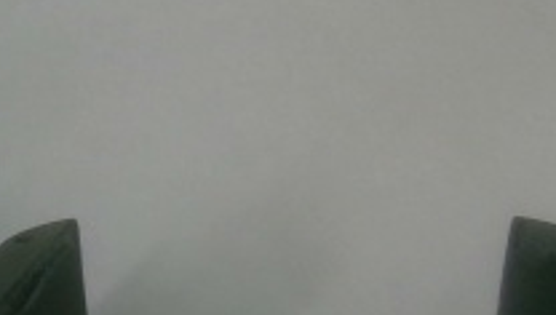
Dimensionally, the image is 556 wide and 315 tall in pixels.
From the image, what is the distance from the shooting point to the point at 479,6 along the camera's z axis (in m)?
0.215

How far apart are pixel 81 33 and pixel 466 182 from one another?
0.383ft

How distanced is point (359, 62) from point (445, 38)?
37 mm

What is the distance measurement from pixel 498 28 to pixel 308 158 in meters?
0.096

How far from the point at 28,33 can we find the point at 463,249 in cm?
13.1

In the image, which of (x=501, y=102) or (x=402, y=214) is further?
(x=501, y=102)

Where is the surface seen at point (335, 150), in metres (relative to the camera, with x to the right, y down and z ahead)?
(0.016, -0.001, 0.165)

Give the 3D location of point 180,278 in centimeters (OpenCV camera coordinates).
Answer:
(-2.3, 2.8, 13.2)

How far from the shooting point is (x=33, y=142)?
0.137 meters

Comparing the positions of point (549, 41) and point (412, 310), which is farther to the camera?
point (549, 41)

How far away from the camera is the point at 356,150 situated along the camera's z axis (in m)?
0.167

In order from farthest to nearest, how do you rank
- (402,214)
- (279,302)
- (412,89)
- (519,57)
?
(519,57), (412,89), (402,214), (279,302)

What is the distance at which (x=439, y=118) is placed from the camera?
0.601ft

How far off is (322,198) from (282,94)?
0.033 m

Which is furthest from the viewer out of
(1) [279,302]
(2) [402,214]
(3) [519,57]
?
(3) [519,57]

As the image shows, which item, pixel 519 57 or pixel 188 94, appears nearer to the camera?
pixel 188 94

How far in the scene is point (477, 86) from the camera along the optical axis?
19.5 centimetres

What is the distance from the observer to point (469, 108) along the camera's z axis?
0.622 feet

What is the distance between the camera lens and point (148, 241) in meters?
0.134

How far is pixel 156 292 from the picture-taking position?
0.424 feet

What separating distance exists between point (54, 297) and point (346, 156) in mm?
102

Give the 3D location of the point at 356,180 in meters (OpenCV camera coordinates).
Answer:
(0.021, 0.007, 0.162)

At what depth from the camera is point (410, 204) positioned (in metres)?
0.164
